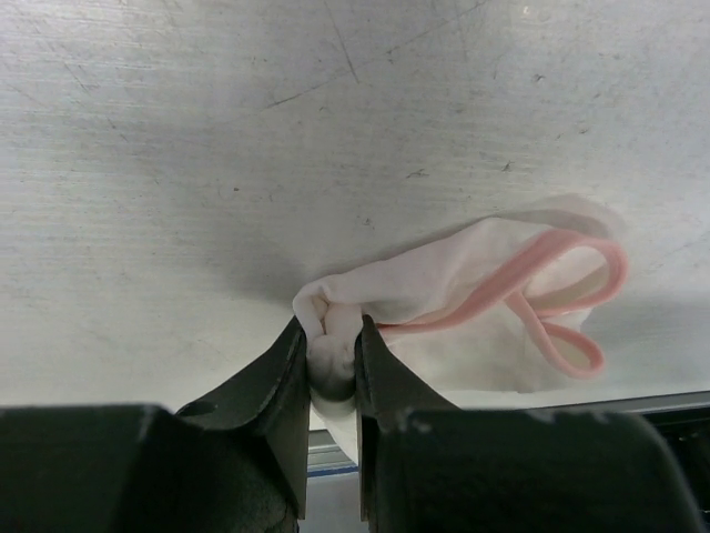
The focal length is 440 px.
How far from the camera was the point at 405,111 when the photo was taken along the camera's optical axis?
0.321ft

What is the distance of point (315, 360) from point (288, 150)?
58mm

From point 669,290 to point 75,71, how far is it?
0.222 meters

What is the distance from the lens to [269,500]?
6.7 centimetres

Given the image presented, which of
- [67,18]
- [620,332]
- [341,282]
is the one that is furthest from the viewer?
[620,332]

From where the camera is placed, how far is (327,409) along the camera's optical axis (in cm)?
13.3

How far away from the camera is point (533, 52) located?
91mm

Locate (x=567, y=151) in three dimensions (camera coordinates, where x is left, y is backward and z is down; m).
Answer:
(-0.057, -0.115, -0.032)

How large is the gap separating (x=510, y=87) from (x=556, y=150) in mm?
27

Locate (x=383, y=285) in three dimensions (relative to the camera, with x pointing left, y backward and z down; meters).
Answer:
(-0.010, -0.140, 0.005)

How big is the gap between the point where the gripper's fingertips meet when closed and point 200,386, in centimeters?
8.1

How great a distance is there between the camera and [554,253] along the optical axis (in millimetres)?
146

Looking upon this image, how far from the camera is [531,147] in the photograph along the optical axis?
112mm

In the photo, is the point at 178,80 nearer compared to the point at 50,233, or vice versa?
the point at 178,80

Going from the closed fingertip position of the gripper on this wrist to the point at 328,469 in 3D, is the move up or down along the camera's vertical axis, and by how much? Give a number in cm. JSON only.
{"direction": "down", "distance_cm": 13.6}

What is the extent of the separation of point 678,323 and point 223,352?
0.220 m

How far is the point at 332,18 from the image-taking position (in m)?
0.080

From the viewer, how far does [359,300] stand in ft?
0.464

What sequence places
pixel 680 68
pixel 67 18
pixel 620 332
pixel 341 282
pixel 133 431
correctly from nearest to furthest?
pixel 133 431 → pixel 67 18 → pixel 680 68 → pixel 341 282 → pixel 620 332

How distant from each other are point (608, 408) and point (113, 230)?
33.6 centimetres

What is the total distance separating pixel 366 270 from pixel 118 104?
8.1 cm

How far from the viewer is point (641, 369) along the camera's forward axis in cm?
26.5

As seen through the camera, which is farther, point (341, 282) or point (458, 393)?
point (458, 393)

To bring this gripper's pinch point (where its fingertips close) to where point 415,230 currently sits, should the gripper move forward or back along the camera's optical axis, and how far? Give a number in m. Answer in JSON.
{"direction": "back", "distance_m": 0.019}

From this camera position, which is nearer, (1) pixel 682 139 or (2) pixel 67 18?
(2) pixel 67 18

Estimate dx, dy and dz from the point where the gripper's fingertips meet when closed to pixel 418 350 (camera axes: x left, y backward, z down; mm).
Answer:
(-32, -31, 15)

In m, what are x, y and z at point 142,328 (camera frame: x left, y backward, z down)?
(0.072, -0.148, 0.019)
